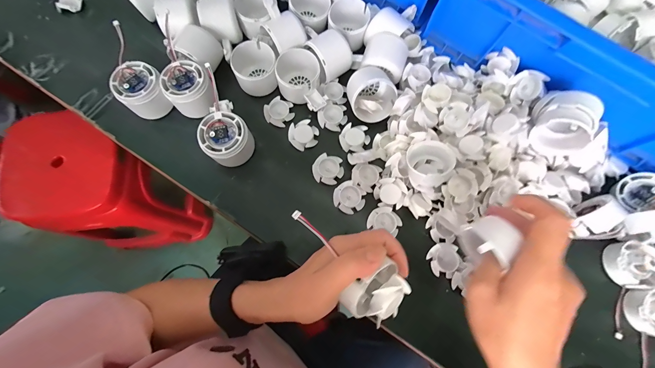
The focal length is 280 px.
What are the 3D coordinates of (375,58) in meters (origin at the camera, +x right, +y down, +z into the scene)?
(0.063, -0.165, 0.363)

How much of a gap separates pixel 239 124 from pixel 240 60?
108 millimetres

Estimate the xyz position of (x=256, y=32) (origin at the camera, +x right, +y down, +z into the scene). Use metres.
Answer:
(-0.102, -0.215, 0.393)

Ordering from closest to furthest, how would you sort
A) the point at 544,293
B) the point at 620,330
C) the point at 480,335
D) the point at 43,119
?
the point at 544,293 < the point at 480,335 < the point at 620,330 < the point at 43,119

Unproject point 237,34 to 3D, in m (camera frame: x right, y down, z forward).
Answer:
(-0.128, -0.212, 0.392)

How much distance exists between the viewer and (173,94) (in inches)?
13.34

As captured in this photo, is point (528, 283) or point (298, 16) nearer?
point (528, 283)

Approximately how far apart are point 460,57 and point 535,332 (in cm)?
34.8

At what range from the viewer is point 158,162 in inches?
17.57

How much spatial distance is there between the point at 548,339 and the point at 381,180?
217mm

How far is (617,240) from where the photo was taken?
1.141 ft

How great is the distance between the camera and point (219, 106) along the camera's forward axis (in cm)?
36.2

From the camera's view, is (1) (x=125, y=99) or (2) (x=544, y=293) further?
(1) (x=125, y=99)

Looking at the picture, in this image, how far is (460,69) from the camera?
0.379m

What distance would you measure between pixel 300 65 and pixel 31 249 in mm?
1352

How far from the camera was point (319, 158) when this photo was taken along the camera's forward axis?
0.368m

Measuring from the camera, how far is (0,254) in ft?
3.416

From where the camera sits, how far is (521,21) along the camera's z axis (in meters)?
0.308

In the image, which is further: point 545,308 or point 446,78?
point 446,78

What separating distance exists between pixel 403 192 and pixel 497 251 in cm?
15.3

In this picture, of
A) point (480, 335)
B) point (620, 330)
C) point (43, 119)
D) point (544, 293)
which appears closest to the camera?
point (544, 293)

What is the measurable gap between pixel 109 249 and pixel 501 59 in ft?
4.985

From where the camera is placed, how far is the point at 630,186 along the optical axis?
35.1 centimetres
